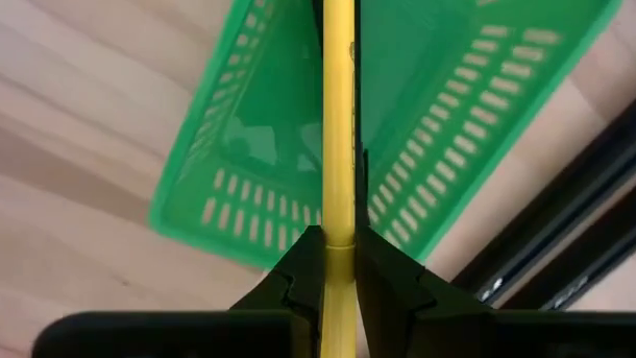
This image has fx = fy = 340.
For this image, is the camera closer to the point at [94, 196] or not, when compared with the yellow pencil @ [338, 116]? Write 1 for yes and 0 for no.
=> 0
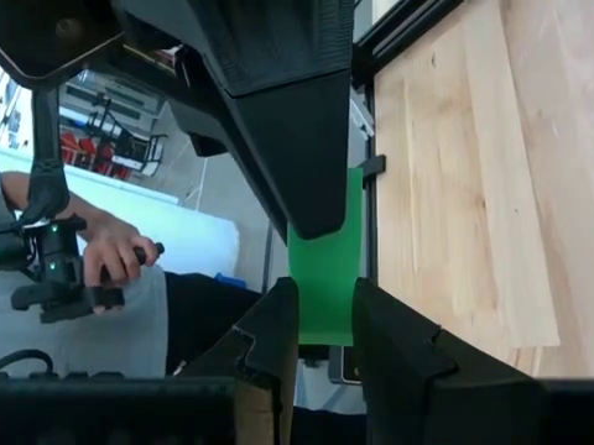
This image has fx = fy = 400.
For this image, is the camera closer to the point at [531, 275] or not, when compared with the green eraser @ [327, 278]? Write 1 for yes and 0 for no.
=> 0
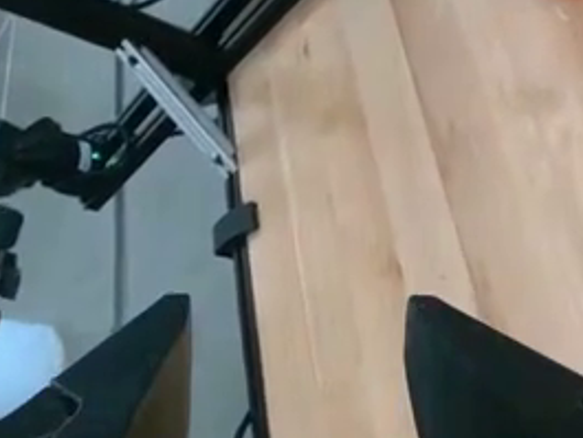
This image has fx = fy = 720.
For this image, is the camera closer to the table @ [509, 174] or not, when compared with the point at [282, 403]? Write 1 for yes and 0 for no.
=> 1
